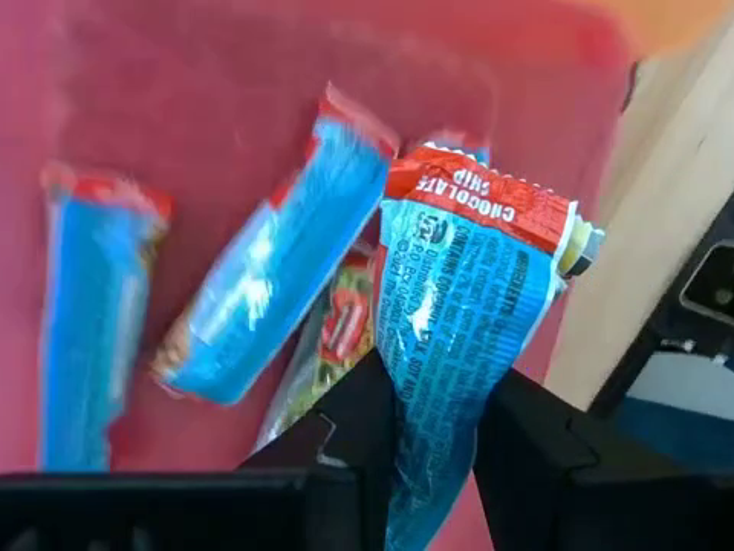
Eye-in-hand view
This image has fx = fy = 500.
- Depth of the blue granola bar at (x=464, y=299) from the viewer? Answer in meters. Return JSON.
- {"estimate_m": 0.078}
- Which one is more distant from the lens: the spot at pixel (x=722, y=68) or the spot at pixel (x=176, y=297)? Return JSON.
- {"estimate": "spot at pixel (x=722, y=68)"}
- How far is the spot at pixel (x=577, y=230) from where the picture was taken? Answer in meters. Return JSON.
- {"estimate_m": 0.083}
- Measure the spot at pixel (x=28, y=429) to the blue granola bar at (x=464, y=299), straight line. Answer in meters. Return JSON.
- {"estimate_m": 0.204}
- Please tell me the depth of the spot at pixel (x=64, y=84) as seen from the camera. Answer in meters. Return JSON.
- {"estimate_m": 0.171}
- Camera-wise, the spot at pixel (x=28, y=429) or the spot at pixel (x=87, y=231), which is closer? Return JSON.
- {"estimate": "spot at pixel (x=87, y=231)"}
- Can you measure the spot at pixel (x=176, y=297) to the spot at pixel (x=64, y=84)? Answer in meters. Return JSON.
- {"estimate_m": 0.083}
